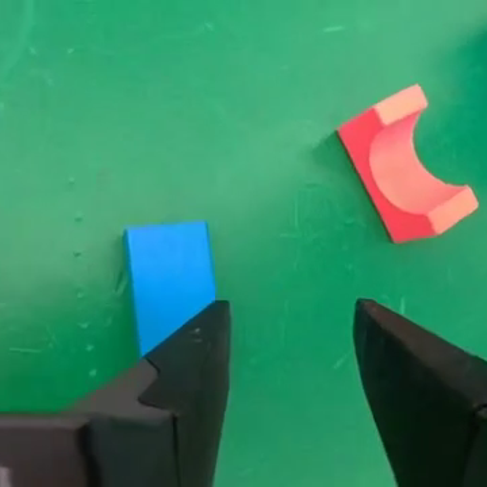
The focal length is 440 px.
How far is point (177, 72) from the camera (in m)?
0.18
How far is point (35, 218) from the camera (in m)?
0.15
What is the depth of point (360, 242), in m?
0.20
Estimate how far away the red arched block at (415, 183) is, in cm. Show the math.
Real span: about 6.0 cm
Opposite edges: (375, 104), (441, 234)
Span in pixels = sqrt((441 - 375)^2 + (234 - 104)^2) = 146 px
Distance = focal length * real span / span in pixels = 440 * 6.0 / 146 = 18.1 cm
